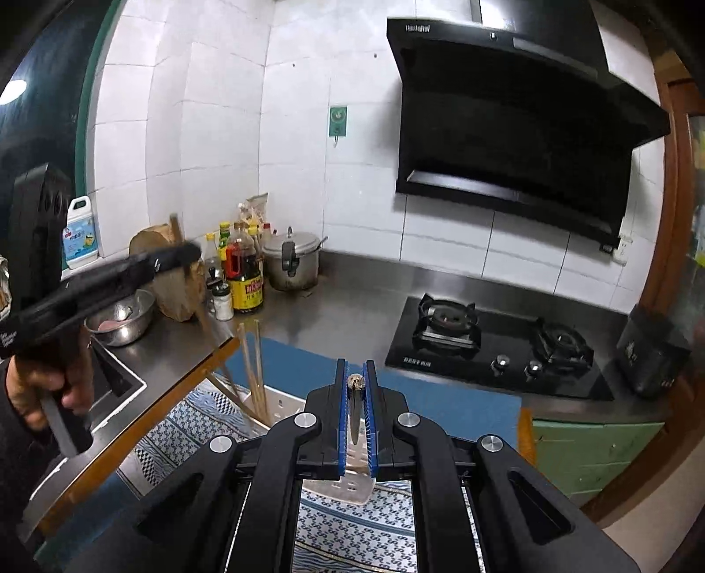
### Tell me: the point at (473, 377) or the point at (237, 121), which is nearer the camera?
Going with the point at (473, 377).

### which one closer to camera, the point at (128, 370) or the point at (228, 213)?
The point at (128, 370) is in front.

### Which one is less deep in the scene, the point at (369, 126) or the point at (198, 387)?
It looks like the point at (198, 387) is nearer.

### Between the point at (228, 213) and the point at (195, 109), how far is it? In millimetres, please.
~444 millimeters

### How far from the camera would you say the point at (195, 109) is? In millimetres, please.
It's 622 millimeters away.

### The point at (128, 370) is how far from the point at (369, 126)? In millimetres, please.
approx 1103 millimeters

